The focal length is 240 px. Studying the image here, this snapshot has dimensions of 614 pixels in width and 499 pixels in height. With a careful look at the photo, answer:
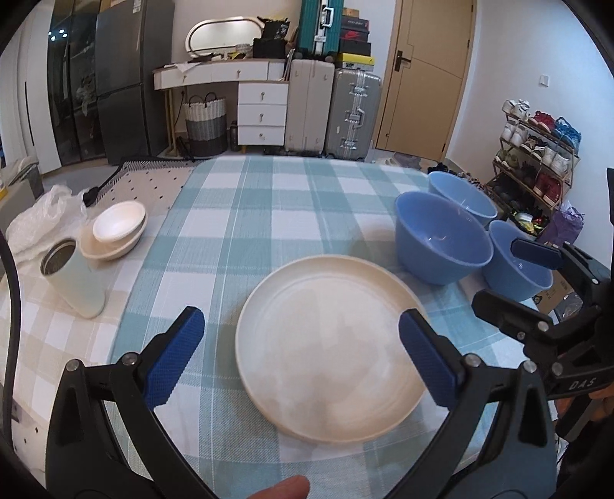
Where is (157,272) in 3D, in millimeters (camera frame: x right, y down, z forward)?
(-235, 51, 331)

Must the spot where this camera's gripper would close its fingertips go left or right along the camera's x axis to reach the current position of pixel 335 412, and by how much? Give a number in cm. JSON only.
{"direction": "right", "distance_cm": 3.7}

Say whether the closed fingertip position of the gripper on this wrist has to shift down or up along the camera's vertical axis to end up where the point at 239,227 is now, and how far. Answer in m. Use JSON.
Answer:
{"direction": "up", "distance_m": 0.060}

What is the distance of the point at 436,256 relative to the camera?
0.29 metres

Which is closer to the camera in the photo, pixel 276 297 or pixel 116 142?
pixel 276 297

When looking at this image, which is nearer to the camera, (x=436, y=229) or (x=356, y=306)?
(x=356, y=306)

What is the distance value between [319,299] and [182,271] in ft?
0.71

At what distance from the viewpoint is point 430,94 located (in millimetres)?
2110

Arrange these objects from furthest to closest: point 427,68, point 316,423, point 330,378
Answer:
point 427,68, point 330,378, point 316,423

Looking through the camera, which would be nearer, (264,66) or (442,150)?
(264,66)

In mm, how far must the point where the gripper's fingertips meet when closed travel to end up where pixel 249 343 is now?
148

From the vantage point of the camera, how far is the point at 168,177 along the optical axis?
1.67 meters

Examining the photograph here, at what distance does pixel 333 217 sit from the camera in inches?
19.47

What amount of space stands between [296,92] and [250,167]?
1.42 metres

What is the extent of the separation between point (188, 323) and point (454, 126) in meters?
3.48

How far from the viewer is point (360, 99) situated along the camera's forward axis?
166.4 cm

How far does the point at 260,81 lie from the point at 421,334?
6.732 ft

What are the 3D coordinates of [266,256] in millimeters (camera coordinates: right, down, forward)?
(-58, 26, 389)

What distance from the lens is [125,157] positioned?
1.77 meters

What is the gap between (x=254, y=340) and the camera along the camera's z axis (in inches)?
9.79

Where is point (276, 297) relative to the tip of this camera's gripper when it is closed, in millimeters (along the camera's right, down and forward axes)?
(-31, 37, 162)

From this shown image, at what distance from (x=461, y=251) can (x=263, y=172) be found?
20.66 inches

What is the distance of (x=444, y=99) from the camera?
214.5 centimetres

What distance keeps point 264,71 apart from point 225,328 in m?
1.95

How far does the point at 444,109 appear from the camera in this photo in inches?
88.50

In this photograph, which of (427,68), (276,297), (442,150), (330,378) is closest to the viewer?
(330,378)

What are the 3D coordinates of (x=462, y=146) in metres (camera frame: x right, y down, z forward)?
(2.169, -1.279, 2.442)
